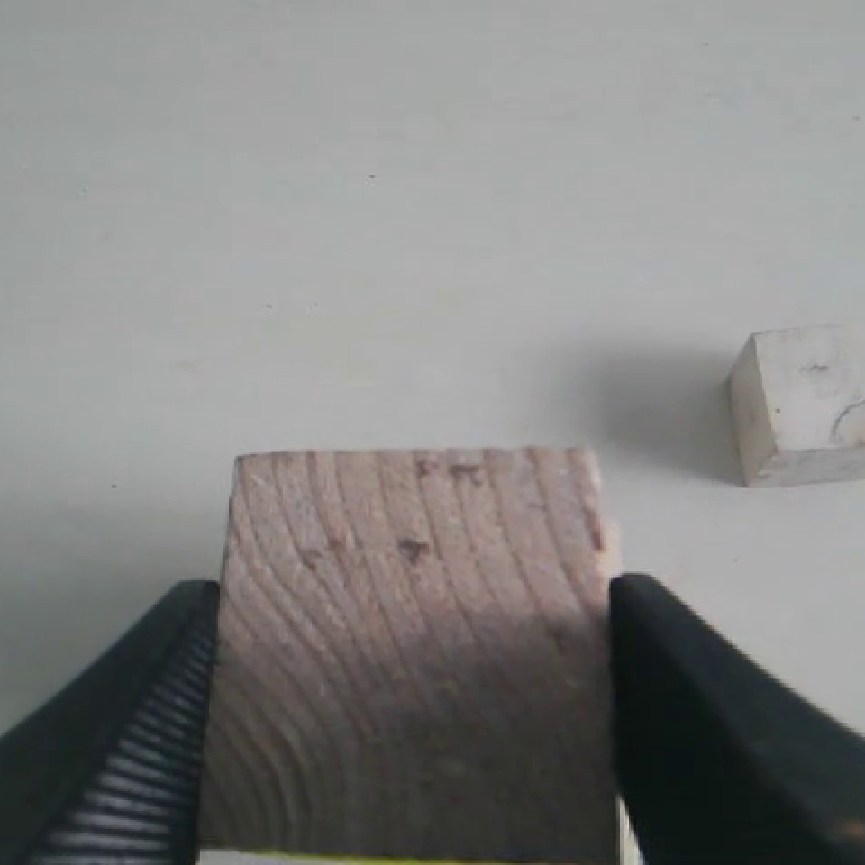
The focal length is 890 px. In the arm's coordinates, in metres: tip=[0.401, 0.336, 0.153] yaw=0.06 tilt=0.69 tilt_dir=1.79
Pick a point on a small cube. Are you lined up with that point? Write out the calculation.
Small cube: at (815, 397)
Spot straight below the gripper: (466, 678)
Error right in the picture ≈ 0.107 m
Error up in the picture ≈ 0.082 m
Picture right, in the arm's axes = (cos(yaw), sin(yaw)) = (cos(0.06), sin(0.06)) = (0.998, 0.060)
Picture up, in the arm's axes = (-sin(yaw), cos(yaw)) = (-0.060, 0.998)
Move = error right × picture right + error up × picture up = 0.107 × (0.998, 0.060) + 0.082 × (-0.060, 0.998) = (0.102, 0.088) m
Goal = tip + move = (0.401, 0.336) + (0.102, 0.088) = (0.503, 0.424) m
Length of the move = √(0.102² + 0.088²) = 0.135 m
Lined up (within 0.02 m)? 0.135 ≥ 0.02, so no
